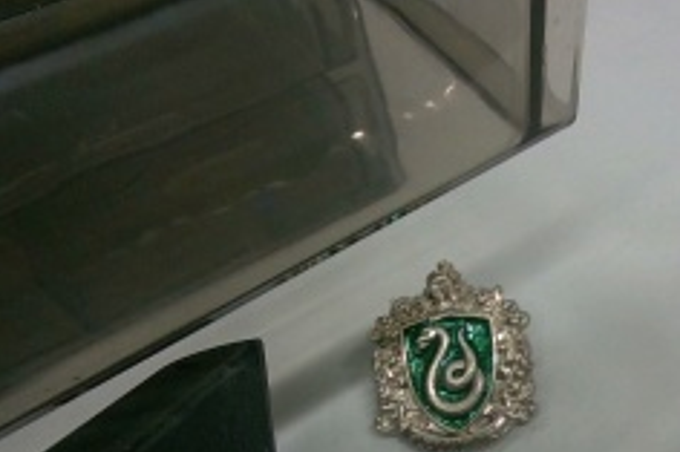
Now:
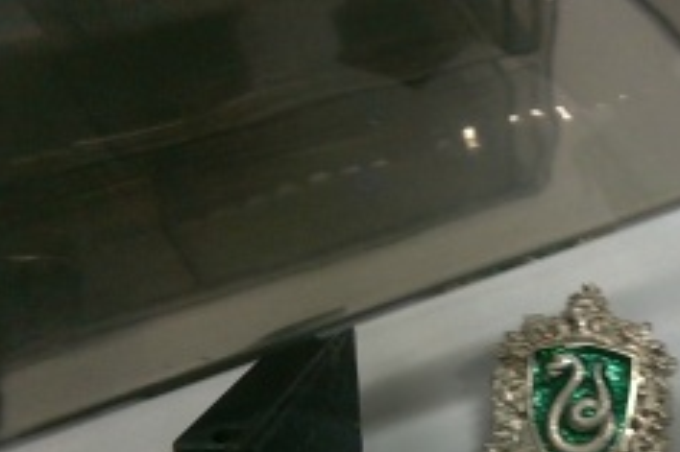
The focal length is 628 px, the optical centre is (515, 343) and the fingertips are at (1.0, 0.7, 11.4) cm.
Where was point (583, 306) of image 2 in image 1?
[439, 282]
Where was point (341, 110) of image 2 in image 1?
[187, 146]
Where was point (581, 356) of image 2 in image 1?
[445, 326]
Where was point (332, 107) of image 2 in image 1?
[178, 145]
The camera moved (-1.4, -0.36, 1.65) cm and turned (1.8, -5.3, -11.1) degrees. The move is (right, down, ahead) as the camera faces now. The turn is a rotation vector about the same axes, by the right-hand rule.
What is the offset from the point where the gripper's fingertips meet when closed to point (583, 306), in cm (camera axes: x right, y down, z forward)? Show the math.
Match in image 1: (439, 282)
Lens distortion: small
With the camera's turn undone = (439, 282) rotated by (-1.8, 5.3, 11.1) degrees = (508, 294)
Shift in x = 508 - 583 = -75 px
Pixels from centre = 508 - 515 = -7 px
Depth = (focal length * move right - pixels from centre * move ahead) / shift = (628 * (-1.4) - (-7) * 1.65) / (-75) = (-879.2 - (-11.55)) / (-75) = -867.65 / (-75) = 11.6 cm
Right of the camera = (x - centre x) * depth / focal length = (583 - 515) * 11.6 / 628 = 1.3 cm
Down from the camera = (y - centre y) * depth / focal length = (306 - 343) * 11.6 / 628 = -0.7 cm
Offset = (right, down, depth) - fingertips = (1.3, -0.7, 11.6) - (1.0, 0.7, 11.4) = (0.3, -1.4, 0.2) cm
Would closing now pinch that exact spot? maybe
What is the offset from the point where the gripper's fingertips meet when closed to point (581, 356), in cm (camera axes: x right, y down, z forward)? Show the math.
Match in image 1: (445, 326)
Lens distortion: small
With the camera's turn undone = (445, 326) rotated by (-1.8, 5.3, 11.1) degrees = (506, 338)
Shift in x = 506 - 581 = -75 px
Pixels from centre = 506 - 515 = -9 px
Depth = (focal length * move right - pixels from centre * move ahead) / shift = (628 * (-1.4) - (-9) * 1.65) / (-75) = (-879.2 - (-14.85)) / (-75) = -864.35 / (-75) = 11.5 cm
Right of the camera = (x - centre x) * depth / focal length = (581 - 515) * 11.5 / 628 = 1.2 cm
Down from the camera = (y - centre y) * depth / focal length = (356 - 343) * 11.5 / 628 = 0.2 cm
Offset = (right, down, depth) - fingertips = (1.2, 0.2, 11.5) - (1.0, 0.7, 11.4) = (0.2, -0.5, 0.1) cm
Would closing now pinch that exact spot? yes
